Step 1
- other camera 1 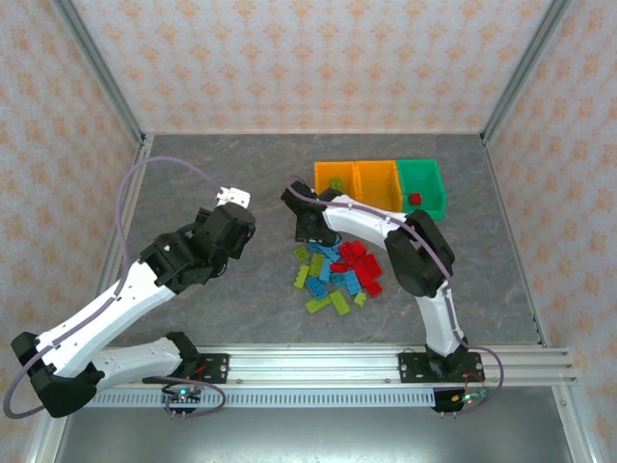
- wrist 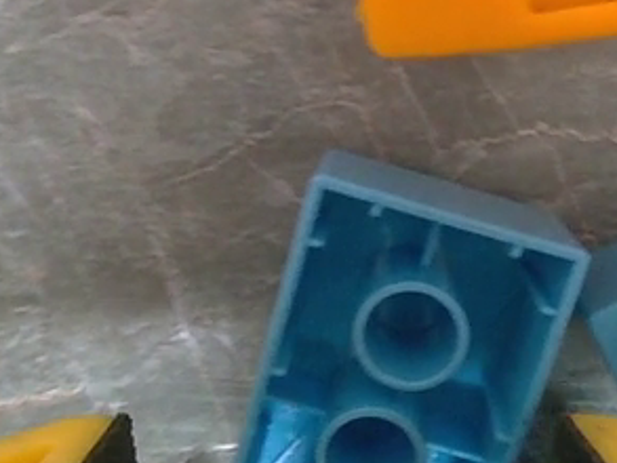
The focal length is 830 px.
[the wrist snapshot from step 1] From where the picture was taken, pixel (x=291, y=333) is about 10.5 centimeters away.
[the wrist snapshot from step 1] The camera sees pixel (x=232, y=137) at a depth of 11.5 centimeters.
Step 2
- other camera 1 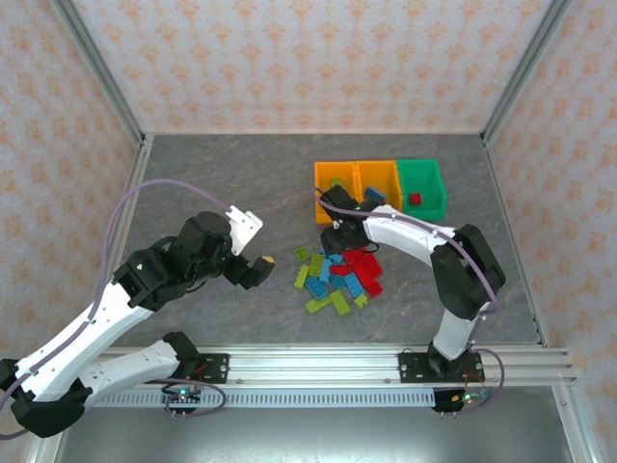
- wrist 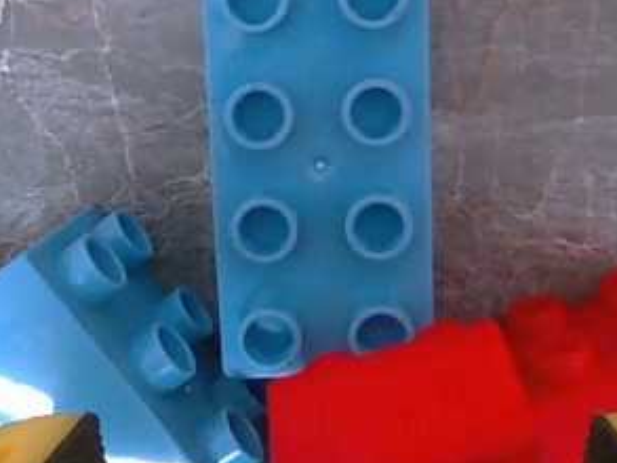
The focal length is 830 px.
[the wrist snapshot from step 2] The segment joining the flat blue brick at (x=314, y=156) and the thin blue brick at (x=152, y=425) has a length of 4.3 centimeters.
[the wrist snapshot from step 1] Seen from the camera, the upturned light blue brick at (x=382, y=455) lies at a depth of 10.8 centimeters.
